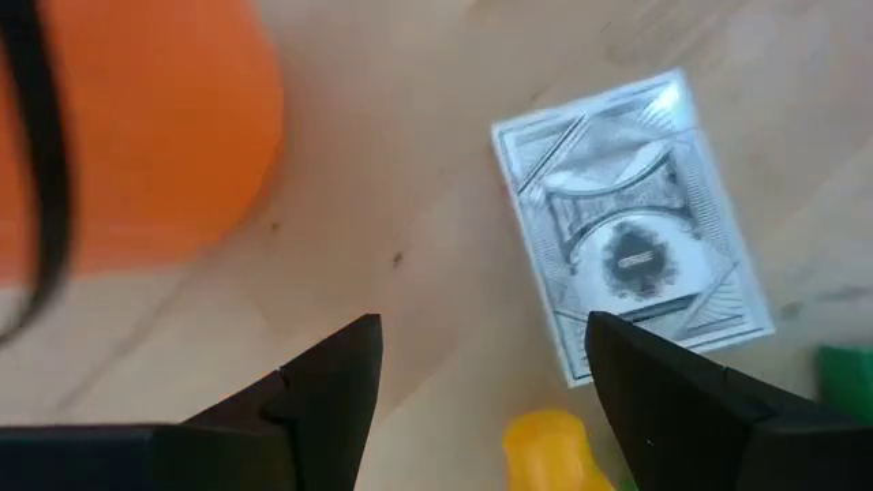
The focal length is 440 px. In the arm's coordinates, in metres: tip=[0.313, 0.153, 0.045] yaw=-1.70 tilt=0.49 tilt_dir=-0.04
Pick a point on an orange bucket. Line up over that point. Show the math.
Orange bucket: at (130, 130)
Going straight down, the gripper lands at: (475, 322)
Error right in the picture ≈ -0.078 m
Error up in the picture ≈ 0.044 m
Picture right, in the arm's axes = (cos(yaw), sin(yaw)) = (cos(-1.70), sin(-1.70)) = (-0.129, -0.992)
Picture up, in the arm's axes = (-sin(yaw), cos(yaw)) = (0.992, -0.129)
Move = error right · picture right + error up · picture up = -0.078 · (-0.129, -0.992) + 0.044 · (0.992, -0.129) = (0.054, 0.072) m
New position = tip + move = (0.313, 0.153) + (0.054, 0.072) = (0.367, 0.225) m
Length of the move = √(0.054² + 0.072²) = 0.090 m
Lined up to begin with (within 0.02 m)? 0.090 ≥ 0.02, so no
